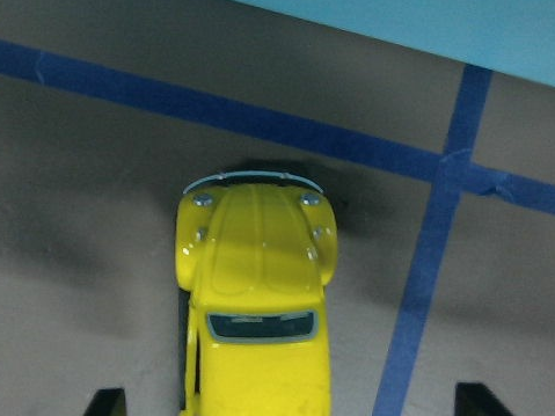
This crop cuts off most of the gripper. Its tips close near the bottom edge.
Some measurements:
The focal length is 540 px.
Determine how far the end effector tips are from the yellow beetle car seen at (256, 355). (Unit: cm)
2.7 centimetres.
